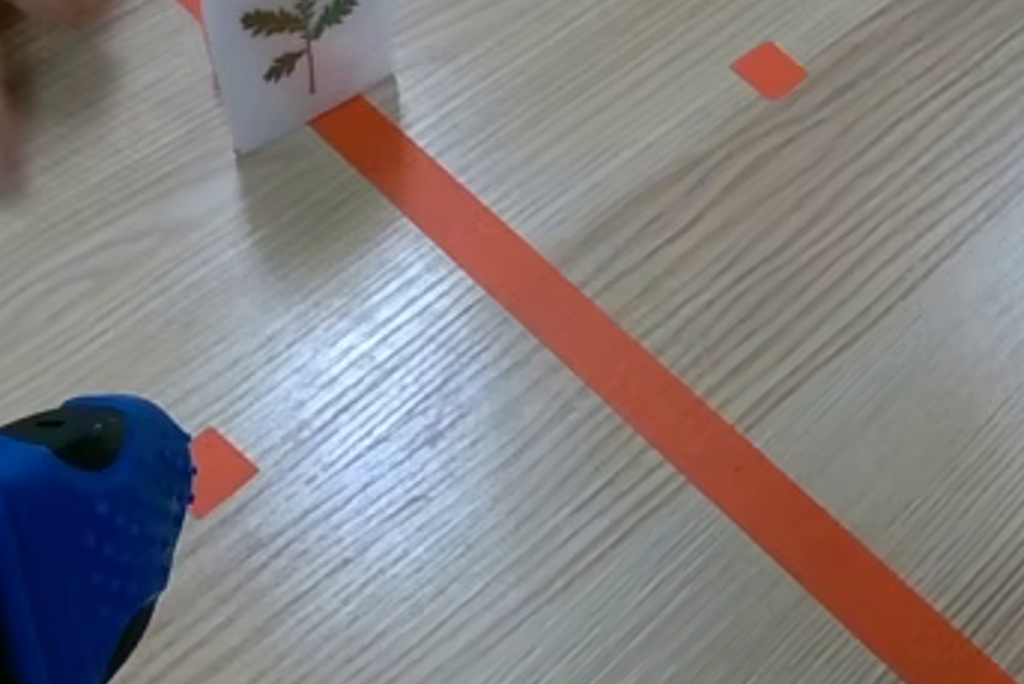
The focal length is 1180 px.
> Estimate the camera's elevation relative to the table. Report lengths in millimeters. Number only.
276
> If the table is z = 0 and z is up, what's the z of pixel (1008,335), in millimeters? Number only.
0
